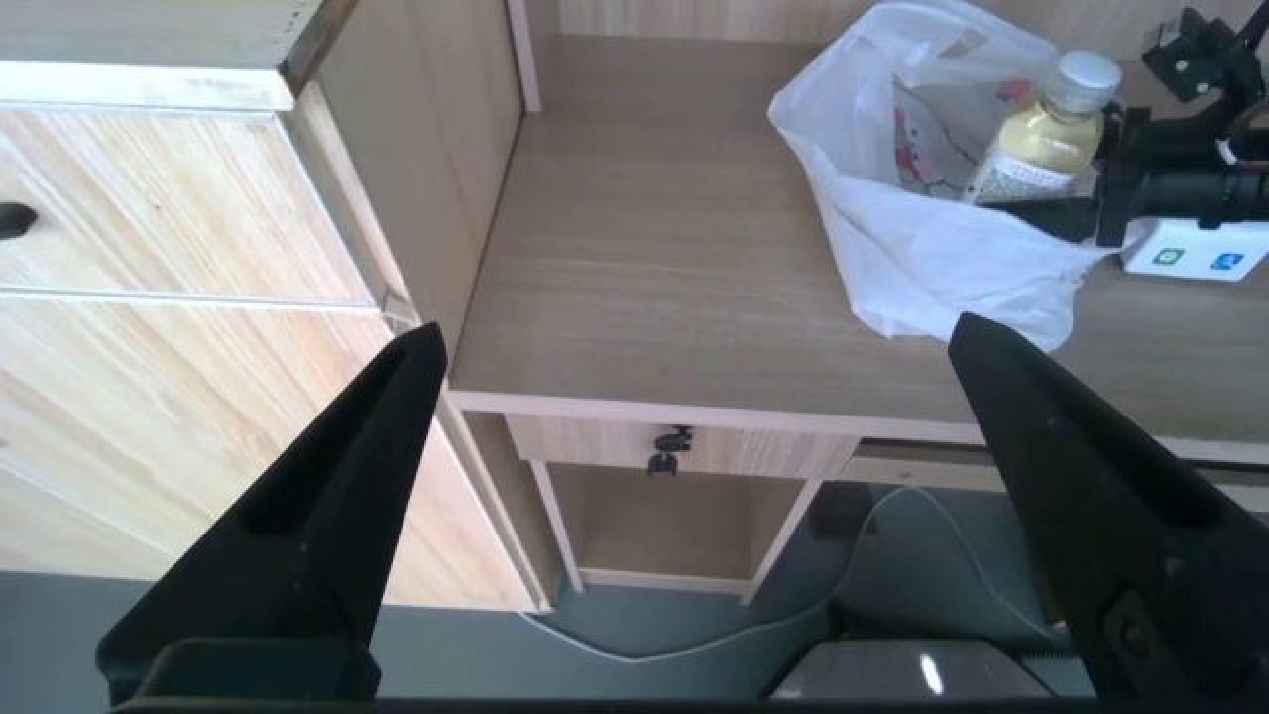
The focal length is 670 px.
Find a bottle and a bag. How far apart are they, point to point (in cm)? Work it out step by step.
Bottle: at (1045, 141), depth: about 41.9 cm
Bag: at (940, 258), depth: about 44.6 cm
Gap across the image: about 8.9 cm
Depth gap = 44.6 - 41.9 = 2.7 cm
Straight-line distance = sqrt(gap across the image^2 + depth gap^2) = sqrt(8.9^2 + 2.7^2) = 9.3 cm
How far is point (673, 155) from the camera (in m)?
0.61
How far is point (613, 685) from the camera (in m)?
0.99
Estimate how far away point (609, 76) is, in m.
0.68
